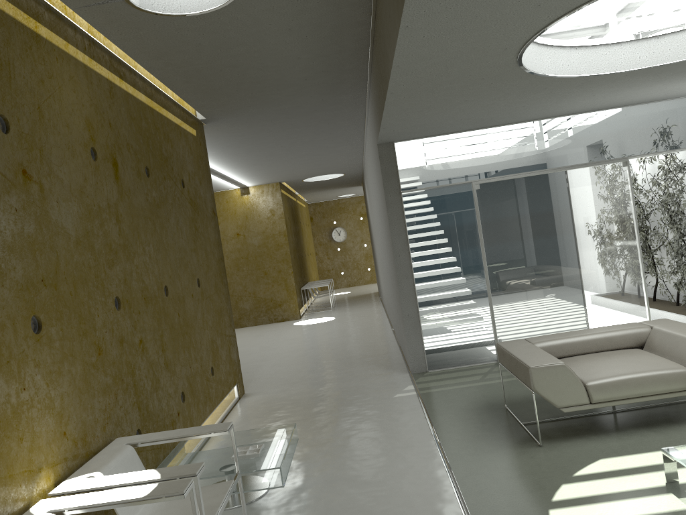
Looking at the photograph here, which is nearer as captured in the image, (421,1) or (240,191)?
(421,1)

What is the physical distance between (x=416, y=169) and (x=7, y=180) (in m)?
4.75

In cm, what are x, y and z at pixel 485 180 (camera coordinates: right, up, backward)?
(163, 88, -680)

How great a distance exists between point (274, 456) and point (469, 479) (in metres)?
1.28

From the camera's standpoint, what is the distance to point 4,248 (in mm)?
2779

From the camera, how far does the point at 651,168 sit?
846cm

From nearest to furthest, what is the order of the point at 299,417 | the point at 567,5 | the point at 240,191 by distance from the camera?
the point at 567,5 < the point at 299,417 < the point at 240,191

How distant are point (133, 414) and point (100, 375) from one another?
0.51 meters

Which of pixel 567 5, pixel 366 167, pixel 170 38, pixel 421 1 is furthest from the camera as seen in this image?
pixel 366 167

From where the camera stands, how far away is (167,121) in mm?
5723

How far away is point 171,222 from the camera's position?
5374mm

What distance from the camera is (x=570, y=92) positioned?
5570mm

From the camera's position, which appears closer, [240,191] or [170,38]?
[170,38]

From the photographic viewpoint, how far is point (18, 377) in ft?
8.99

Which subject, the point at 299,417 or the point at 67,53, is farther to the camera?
the point at 299,417

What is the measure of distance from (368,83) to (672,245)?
4.46 m

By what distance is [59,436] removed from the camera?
9.86 ft

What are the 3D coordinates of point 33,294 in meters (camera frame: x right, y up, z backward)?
(-1.54, -0.18, -2.96)

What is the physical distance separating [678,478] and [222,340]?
4.54 metres

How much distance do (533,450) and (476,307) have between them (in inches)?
114

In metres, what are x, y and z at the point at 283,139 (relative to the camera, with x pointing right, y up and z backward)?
(-0.89, 1.77, -8.88)

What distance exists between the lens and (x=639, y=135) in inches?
268

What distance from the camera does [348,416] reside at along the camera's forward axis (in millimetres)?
5607
